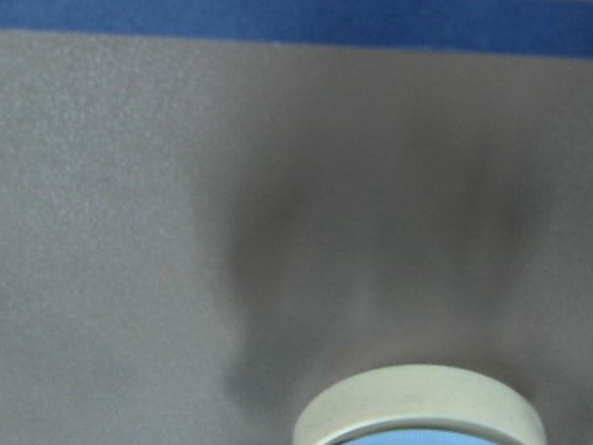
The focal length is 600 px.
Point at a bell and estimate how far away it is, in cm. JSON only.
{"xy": [421, 415], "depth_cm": 13.4}
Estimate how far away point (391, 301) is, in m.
0.135
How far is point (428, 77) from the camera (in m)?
0.107
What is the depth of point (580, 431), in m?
0.154
